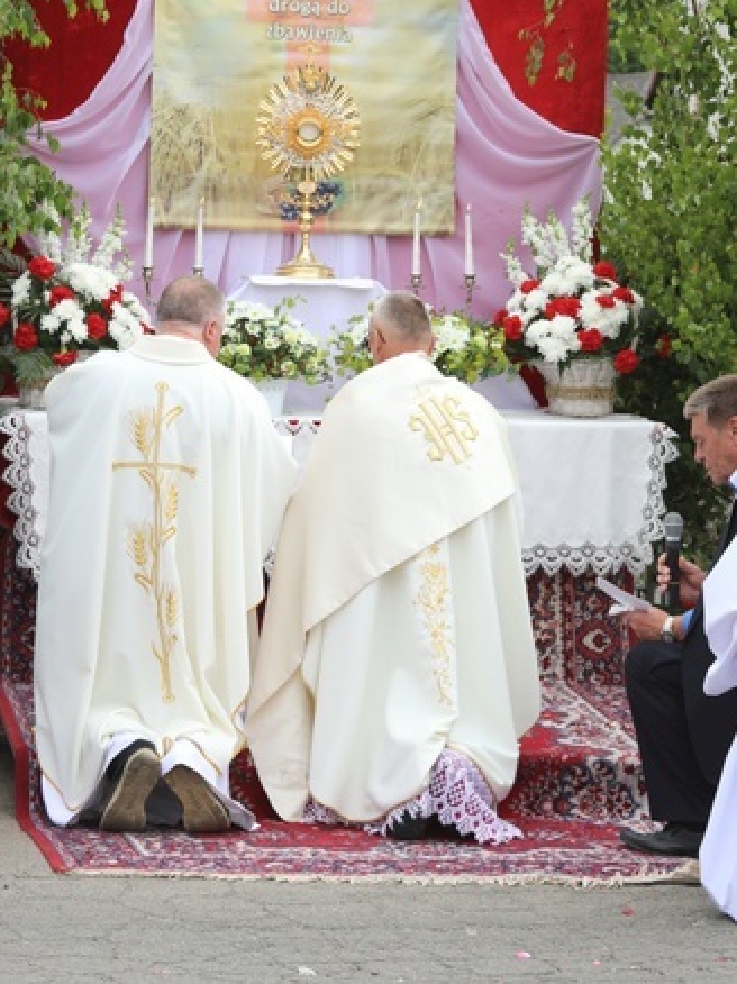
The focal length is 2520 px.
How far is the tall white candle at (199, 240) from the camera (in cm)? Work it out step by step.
Opposite edges: (202, 197), (198, 274)
Real size ≈ 34.2 cm
Size in the image = √((202 − 198)² + (274 − 197)²) = 77 px
Distance from the camera = focal length × real size / size in the image = 2520 × 34.2 / 77 = 1119.3 cm
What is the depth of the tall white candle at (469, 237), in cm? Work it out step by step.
Opposite edges: (469, 204), (469, 279)
Real size ≈ 32.9 cm
Size in the image = 279 − 204 = 75 px
Distance from the camera = focal length × real size / size in the image = 2520 × 32.9 / 75 = 1105.4 cm
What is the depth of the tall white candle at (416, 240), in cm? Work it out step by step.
Opposite edges: (416, 199), (416, 283)
Real size ≈ 37.3 cm
Size in the image = 283 − 199 = 84 px
Distance from the camera = focal length × real size / size in the image = 2520 × 37.3 / 84 = 1119.0 cm
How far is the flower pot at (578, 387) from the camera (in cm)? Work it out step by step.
Opposite edges: (541, 376), (618, 376)
Real size ≈ 32.2 cm
Size in the image = 618 − 541 = 77 px
Distance from the camera = focal length × real size / size in the image = 2520 × 32.2 / 77 = 1053.8 cm
